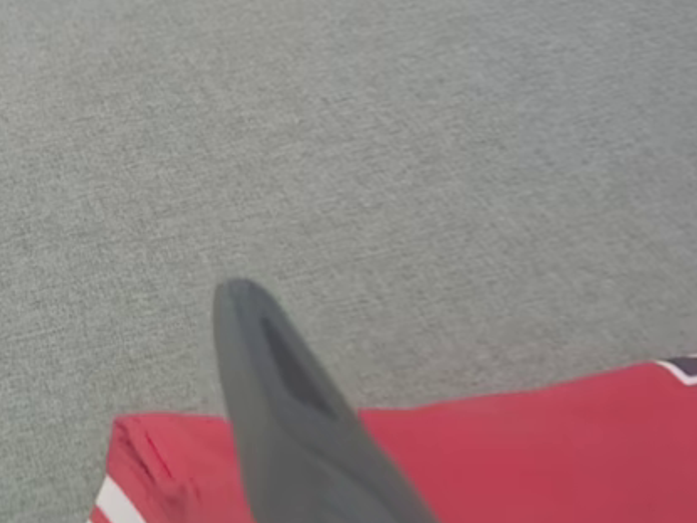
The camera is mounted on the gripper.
The estimated depth of the spot at pixel x=583, y=311 from the camera is twenty-seven centimetres.
The segment joining the spot at pixel x=694, y=138 and the spot at pixel x=12, y=147 has a length of twenty-four centimetres.
From where the picture was taken, the spot at pixel x=12, y=431 is about twenty-one centimetres away.
From the viewpoint of this photo, the spot at pixel x=12, y=147 is twenty-nine centimetres away.
The spot at pixel x=298, y=29 sits deeper in the scene than the spot at pixel x=126, y=143, by six centimetres.
